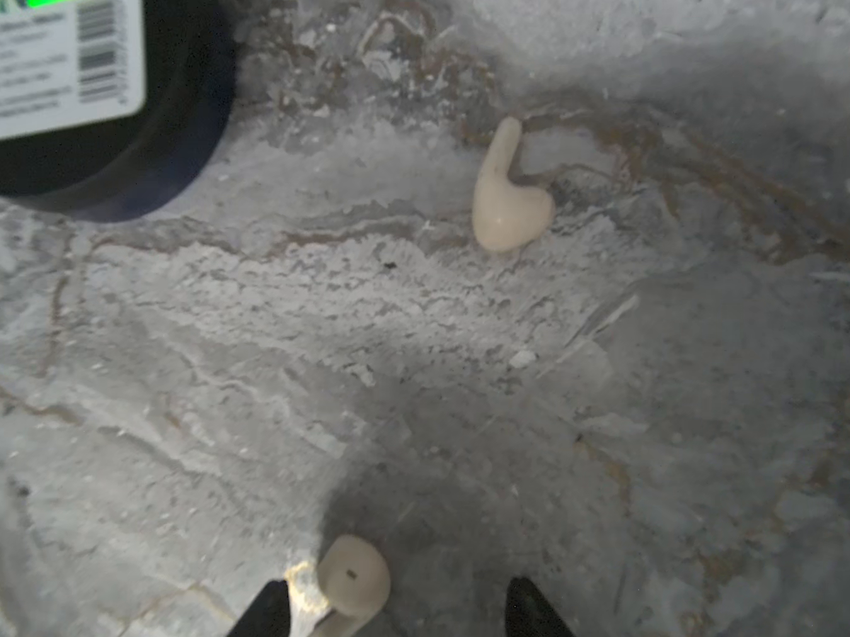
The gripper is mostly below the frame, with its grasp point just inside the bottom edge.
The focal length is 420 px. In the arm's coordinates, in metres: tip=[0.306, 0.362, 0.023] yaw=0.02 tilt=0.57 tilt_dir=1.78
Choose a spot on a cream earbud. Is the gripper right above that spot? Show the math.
Cream earbud: pixel (354, 574)
Going straight down, the gripper lands at: (409, 585)
Offset right in the image ≈ -0.013 m
Offset up in the image ≈ 0.004 m
Image right, in the arm's axes = (cos(yaw), sin(yaw)) = (cos(0.02), sin(0.02)) = (1.000, 0.020)
Image up, in the arm's axes = (-sin(yaw), cos(yaw)) = (-0.020, 1.000)
Move = offset right × image right + offset up × image up = -0.013 × (1.000, 0.020) + 0.004 × (-0.020, 1.000) = (-0.013, 0.004) m
Target = tip + move = (0.306, 0.362) + (-0.013, 0.004) = (0.293, 0.366) m
Distance to move = √((-0.013)² + 0.004²) = 0.014 m
Lined up (within 0.02 m)? 0.014 < 0.02, so yes
